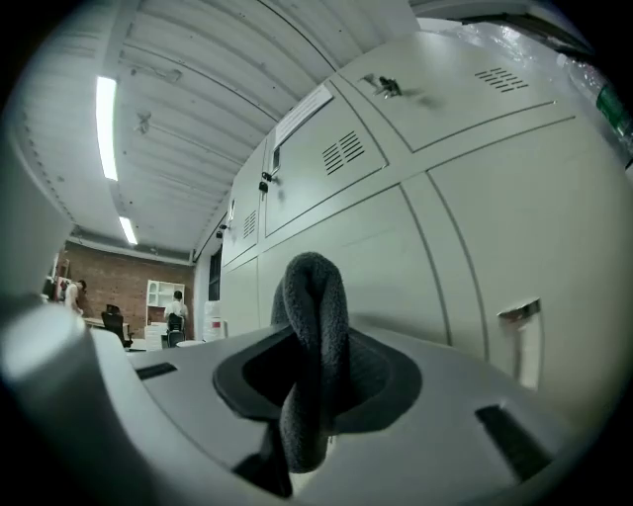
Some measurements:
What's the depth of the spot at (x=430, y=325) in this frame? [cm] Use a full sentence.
From the viewpoint of this photo, the spot at (x=430, y=325) is 10.3 centimetres away.
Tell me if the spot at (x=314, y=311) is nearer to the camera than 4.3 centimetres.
no
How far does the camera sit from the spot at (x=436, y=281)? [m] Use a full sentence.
The range from the camera to the spot at (x=436, y=281) is 0.108 metres.
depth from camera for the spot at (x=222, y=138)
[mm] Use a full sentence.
In camera coordinates, the spot at (x=222, y=138) has a depth of 1230 millimetres.
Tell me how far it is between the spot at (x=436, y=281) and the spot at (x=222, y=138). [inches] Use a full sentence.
Measured point to point, the spot at (x=436, y=281) and the spot at (x=222, y=138) are 79.2 inches apart.
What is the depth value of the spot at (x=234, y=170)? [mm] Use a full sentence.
In this image, the depth of the spot at (x=234, y=170) is roughly 1679 millimetres.
